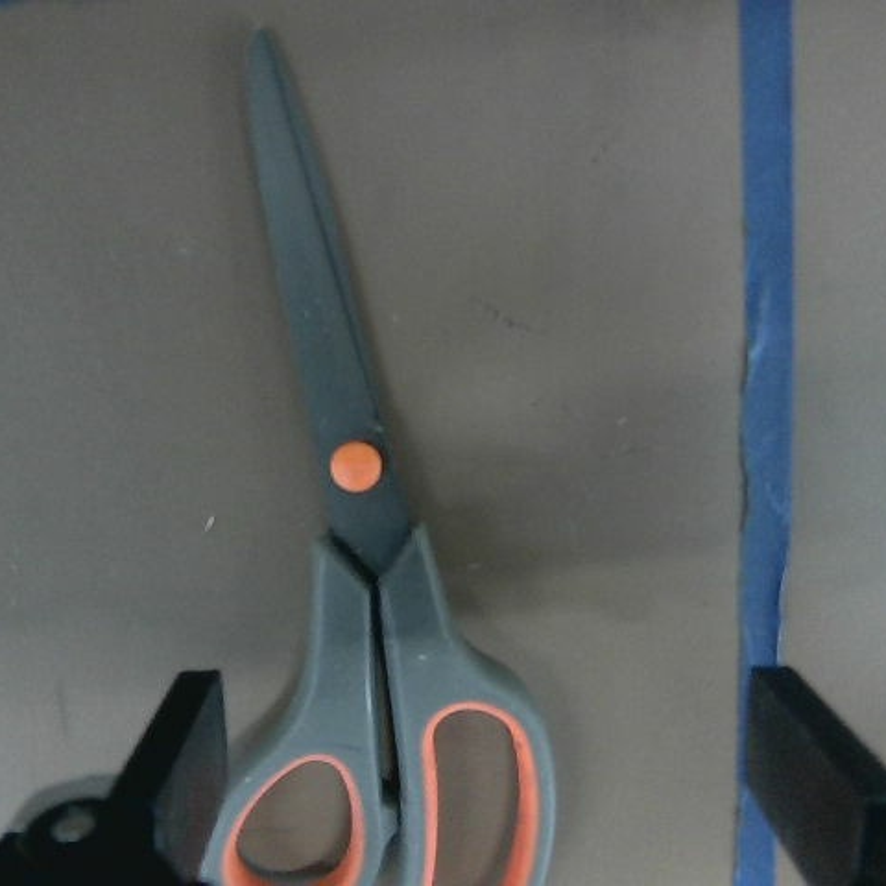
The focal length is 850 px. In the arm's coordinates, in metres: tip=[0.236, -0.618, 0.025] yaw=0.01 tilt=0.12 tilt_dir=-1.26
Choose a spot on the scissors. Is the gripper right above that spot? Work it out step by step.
Scissors: pixel (381, 619)
Spot straight below the gripper: (470, 705)
Error right in the image ~ -0.018 m
Error up in the image ~ 0.019 m
Image right, in the arm's axes = (cos(yaw), sin(yaw)) = (cos(0.01), sin(0.01)) = (1.000, 0.010)
Image up, in the arm's axes = (-sin(yaw), cos(yaw)) = (-0.010, 1.000)
Move = error right * image right + error up * image up = -0.018 * (1.000, 0.010) + 0.019 * (-0.010, 1.000) = (-0.018, 0.019) m
Target = tip + move = (0.236, -0.618) + (-0.018, 0.019) = (0.218, -0.599) m
Length of the move = sqrt((-0.018)**2 + 0.019**2) = 0.026 m
Lined up (within 0.02 m)? 0.026 >= 0.02, so no
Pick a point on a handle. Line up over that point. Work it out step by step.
Handle: pixel (438, 678)
Spot straight below the gripper: (470, 705)
Error right in the image ~ -0.007 m
Error up in the image ~ 0.007 m
Image right, in the arm's axes = (cos(yaw), sin(yaw)) = (cos(0.01), sin(0.01)) = (1.000, 0.010)
Image up, in the arm's axes = (-sin(yaw), cos(yaw)) = (-0.010, 1.000)
Move = error right * image right + error up * image up = -0.007 * (1.000, 0.010) + 0.007 * (-0.010, 1.000) = (-0.007, 0.007) m
Target = tip + move = (0.236, -0.618) + (-0.007, 0.007) = (0.229, -0.611) m
Length of the move = sqrt((-0.007)**2 + 0.007**2) = 0.010 m
Lined up before the move (within 0.02 m)? 0.010 < 0.02, so yes
